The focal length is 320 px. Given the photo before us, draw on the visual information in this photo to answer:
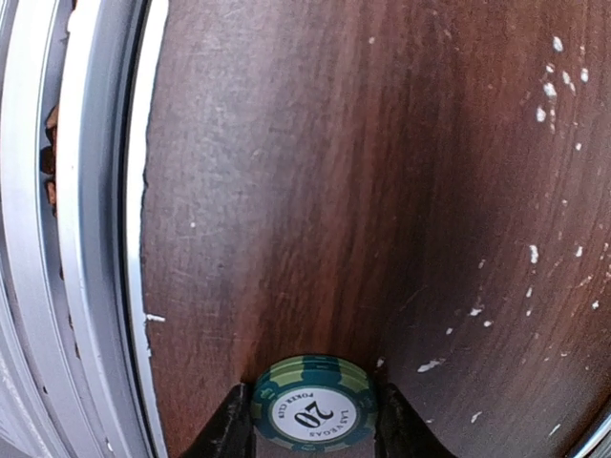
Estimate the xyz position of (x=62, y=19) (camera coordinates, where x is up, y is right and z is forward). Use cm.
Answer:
(6.1, -7.3, 6.2)

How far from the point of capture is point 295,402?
3.32 inches

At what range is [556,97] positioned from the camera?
0.067 meters

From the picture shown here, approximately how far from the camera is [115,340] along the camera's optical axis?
91 millimetres

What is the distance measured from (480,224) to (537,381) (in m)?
0.078

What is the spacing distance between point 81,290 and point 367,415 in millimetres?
96

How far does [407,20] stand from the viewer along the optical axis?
6.4 centimetres

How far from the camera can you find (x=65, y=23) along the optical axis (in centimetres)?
6.3

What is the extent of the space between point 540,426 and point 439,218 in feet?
0.414

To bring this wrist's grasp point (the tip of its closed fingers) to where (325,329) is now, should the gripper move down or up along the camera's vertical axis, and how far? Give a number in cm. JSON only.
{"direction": "up", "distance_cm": 2.6}

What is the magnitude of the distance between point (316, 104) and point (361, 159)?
1.6 cm

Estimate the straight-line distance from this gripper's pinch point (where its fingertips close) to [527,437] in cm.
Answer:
11.2

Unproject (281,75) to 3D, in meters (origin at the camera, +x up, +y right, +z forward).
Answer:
(0.034, -0.007, 0.068)

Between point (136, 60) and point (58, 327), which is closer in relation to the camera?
point (136, 60)

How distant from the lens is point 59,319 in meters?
0.090

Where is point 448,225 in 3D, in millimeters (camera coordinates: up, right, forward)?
(0, 35, 78)

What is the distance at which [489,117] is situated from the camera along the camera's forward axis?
0.070 metres

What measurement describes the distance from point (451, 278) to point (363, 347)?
0.032 metres

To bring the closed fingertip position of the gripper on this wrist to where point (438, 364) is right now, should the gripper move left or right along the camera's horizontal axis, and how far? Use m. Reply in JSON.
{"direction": "right", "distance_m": 0.039}

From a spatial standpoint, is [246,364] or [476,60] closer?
[476,60]

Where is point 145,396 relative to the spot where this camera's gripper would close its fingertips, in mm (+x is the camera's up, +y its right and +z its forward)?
(-8, -62, 5)

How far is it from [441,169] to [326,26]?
44 mm

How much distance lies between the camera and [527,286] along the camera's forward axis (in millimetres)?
83

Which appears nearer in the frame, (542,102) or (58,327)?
(542,102)

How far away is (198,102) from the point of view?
70 mm
